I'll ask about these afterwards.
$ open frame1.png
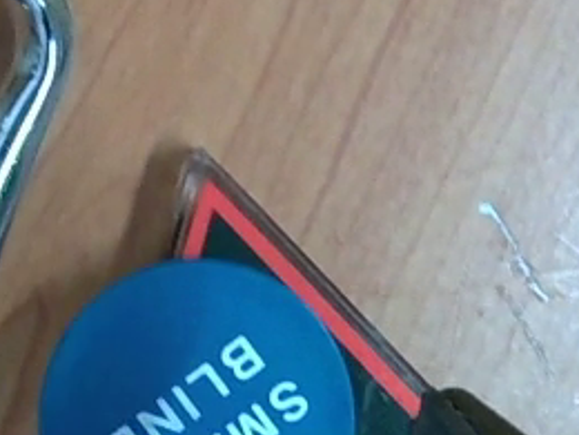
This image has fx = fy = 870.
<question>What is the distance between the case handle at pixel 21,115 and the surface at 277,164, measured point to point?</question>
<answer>roughly 0.044 meters</answer>
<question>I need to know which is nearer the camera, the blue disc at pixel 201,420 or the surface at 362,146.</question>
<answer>the blue disc at pixel 201,420</answer>
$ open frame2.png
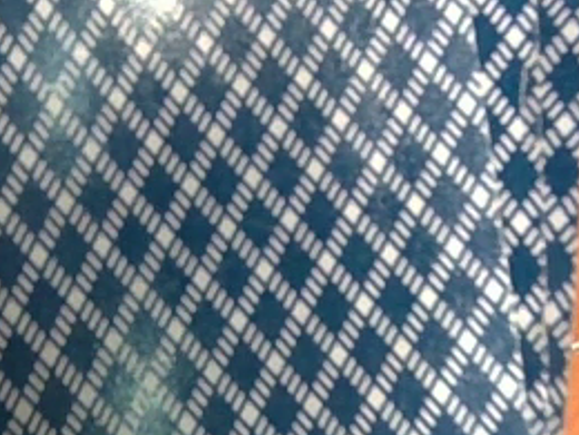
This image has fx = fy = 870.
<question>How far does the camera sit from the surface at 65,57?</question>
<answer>roughly 0.053 meters</answer>
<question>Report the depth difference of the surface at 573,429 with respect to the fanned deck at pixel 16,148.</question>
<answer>roughly 0.120 meters</answer>
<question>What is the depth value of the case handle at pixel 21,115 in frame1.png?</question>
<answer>roughly 0.130 meters</answer>
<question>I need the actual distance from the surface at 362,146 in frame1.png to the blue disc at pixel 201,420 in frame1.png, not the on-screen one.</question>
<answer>roughly 0.053 meters</answer>
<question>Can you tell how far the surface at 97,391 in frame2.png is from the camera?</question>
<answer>roughly 0.055 meters</answer>
